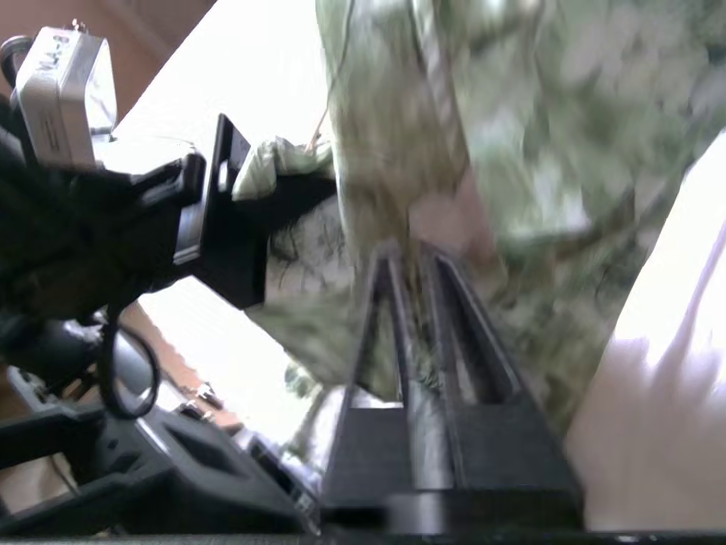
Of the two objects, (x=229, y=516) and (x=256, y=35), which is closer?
(x=229, y=516)

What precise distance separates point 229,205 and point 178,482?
10.02 inches

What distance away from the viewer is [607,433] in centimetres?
48.1

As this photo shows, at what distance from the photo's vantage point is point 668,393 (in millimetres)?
464

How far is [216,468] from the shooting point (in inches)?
19.36

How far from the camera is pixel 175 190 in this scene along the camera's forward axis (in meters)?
0.247

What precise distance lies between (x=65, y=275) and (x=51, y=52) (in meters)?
0.118

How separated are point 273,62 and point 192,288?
0.389m

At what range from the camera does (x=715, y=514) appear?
43.2 cm

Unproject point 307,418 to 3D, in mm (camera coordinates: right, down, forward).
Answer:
(-68, 179, 594)

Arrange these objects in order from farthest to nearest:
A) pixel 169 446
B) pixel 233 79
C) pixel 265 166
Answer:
1. pixel 233 79
2. pixel 169 446
3. pixel 265 166

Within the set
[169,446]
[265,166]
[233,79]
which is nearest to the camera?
[265,166]

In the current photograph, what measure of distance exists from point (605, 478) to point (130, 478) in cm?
43.7

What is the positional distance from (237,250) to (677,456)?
1.508 ft

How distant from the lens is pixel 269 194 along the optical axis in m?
0.247

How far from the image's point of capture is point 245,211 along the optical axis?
25.5 centimetres

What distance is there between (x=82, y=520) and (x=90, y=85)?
28.9 centimetres

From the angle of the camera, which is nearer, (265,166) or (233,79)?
(265,166)

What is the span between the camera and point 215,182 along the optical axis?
0.254 m

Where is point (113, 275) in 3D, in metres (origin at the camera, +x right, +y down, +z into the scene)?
(-0.137, 0.002, 0.269)

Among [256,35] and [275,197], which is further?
[256,35]

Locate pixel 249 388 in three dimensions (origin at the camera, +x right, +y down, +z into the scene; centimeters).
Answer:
(-15.2, 15.5, 64.9)

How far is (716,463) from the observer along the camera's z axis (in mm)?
440
